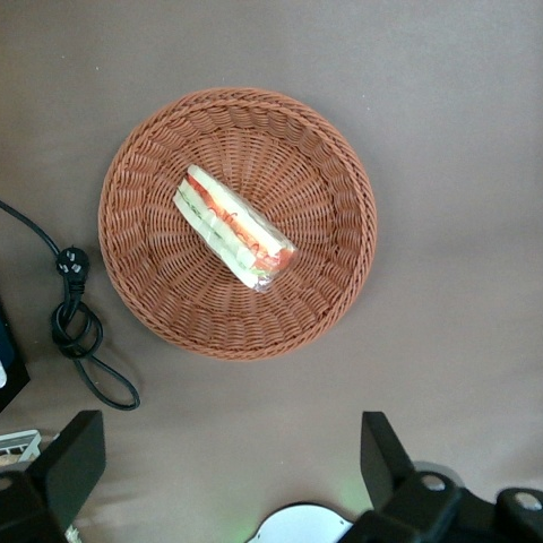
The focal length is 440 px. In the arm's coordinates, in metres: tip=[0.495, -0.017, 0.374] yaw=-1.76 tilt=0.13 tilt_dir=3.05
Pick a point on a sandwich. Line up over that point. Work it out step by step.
Sandwich: pixel (235, 230)
Where the gripper would land: (250, 256)
Gap right in the image ≈ -0.013 m
Gap up in the image ≈ 0.021 m
Image right, in the arm's axes = (cos(yaw), sin(yaw)) = (cos(-1.76), sin(-1.76)) = (-0.188, -0.982)
Image up, in the arm's axes = (-sin(yaw), cos(yaw)) = (0.982, -0.188)
Move = gap right × image right + gap up × image up = -0.013 × (-0.188, -0.982) + 0.021 × (0.982, -0.188) = (0.023, 0.009) m
New position = tip + move = (0.495, -0.017) + (0.023, 0.009) = (0.518, -0.008) m
Distance to move = √(0.023² + 0.009²) = 0.025 m
Lined up already (within 0.02 m)? 0.025 ≥ 0.02, so no
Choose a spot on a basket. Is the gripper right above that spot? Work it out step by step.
Basket: pixel (154, 289)
Where the gripper would land: (250, 256)
Gap right in the image ≈ -0.116 m
Gap up in the image ≈ -0.063 m
Image right, in the arm's axes = (cos(yaw), sin(yaw)) = (cos(-1.76), sin(-1.76)) = (-0.188, -0.982)
Image up, in the arm's axes = (-sin(yaw), cos(yaw)) = (0.982, -0.188)
Move = gap right × image right + gap up × image up = -0.116 × (-0.188, -0.982) + (-0.063) × (0.982, -0.188) = (-0.040, 0.126) m
New position = tip + move = (0.495, -0.017) + (-0.040, 0.126) = (0.455, 0.109) m
Distance to move = √((-0.040)² + 0.126²) = 0.132 m
Lined up (within 0.02 m)? 0.132 ≥ 0.02, so no
